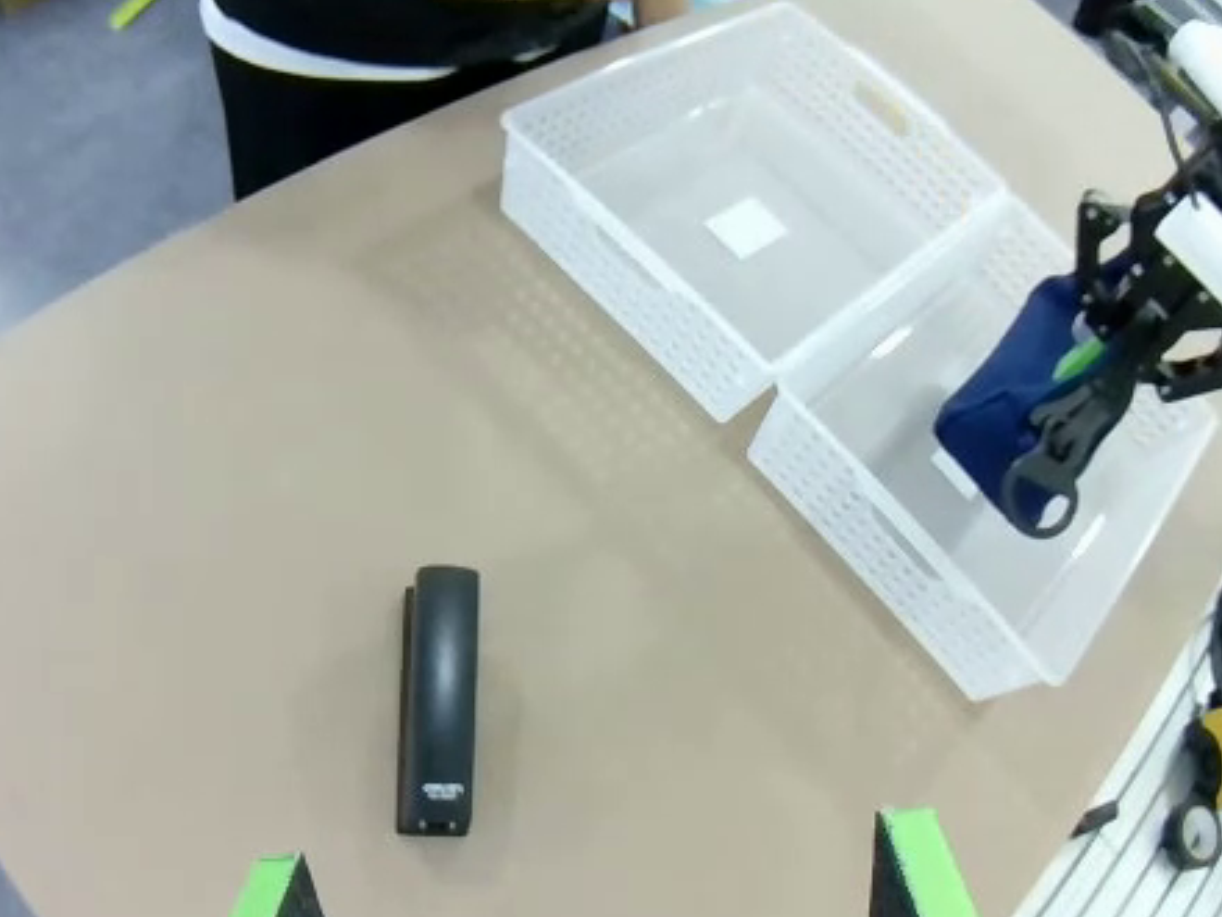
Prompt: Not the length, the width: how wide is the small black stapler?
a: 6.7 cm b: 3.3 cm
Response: b

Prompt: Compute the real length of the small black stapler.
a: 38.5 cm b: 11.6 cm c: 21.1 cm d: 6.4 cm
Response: b

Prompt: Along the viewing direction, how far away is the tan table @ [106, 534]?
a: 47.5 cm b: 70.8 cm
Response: a

